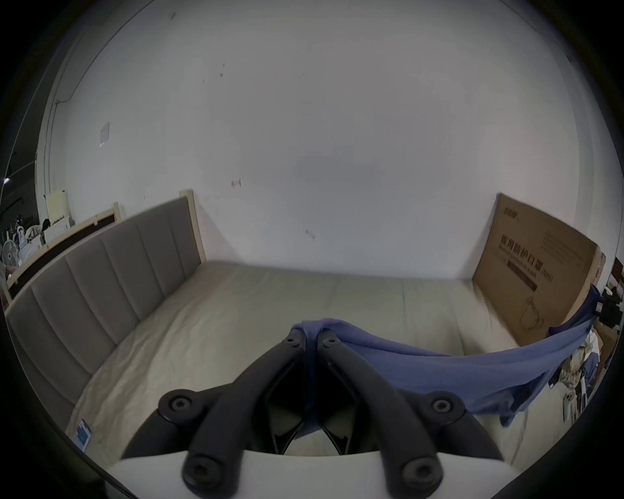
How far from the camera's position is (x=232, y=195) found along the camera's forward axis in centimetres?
76.2

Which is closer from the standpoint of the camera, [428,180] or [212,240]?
[428,180]

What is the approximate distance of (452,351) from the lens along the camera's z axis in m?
0.414

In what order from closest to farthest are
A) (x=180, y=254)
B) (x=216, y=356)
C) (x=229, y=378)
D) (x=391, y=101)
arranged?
(x=229, y=378), (x=216, y=356), (x=391, y=101), (x=180, y=254)

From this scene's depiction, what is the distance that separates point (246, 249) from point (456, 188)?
3.354ft

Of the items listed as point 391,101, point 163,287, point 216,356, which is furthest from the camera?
point 163,287

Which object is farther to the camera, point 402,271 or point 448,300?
point 402,271

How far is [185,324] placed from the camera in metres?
0.500

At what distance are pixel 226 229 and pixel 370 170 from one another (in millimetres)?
709

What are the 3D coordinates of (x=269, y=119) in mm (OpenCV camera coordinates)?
(-169, -522, 601)

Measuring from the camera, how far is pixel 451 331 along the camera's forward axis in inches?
19.12

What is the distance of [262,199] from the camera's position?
75.7 cm

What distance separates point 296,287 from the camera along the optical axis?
28.87 inches

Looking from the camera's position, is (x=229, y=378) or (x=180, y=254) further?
(x=180, y=254)

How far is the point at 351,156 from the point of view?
63.7cm

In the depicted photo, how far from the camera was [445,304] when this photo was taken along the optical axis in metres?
0.616

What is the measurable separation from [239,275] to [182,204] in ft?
1.459

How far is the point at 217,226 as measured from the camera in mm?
844

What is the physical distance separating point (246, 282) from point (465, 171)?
3.527 feet

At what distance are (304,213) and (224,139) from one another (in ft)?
1.610

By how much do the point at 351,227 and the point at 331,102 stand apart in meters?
0.521

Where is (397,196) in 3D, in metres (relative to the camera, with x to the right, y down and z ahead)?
(0.344, -0.219, 0.677)

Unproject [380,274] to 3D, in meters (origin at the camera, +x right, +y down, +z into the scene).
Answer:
(0.327, 0.118, 0.845)
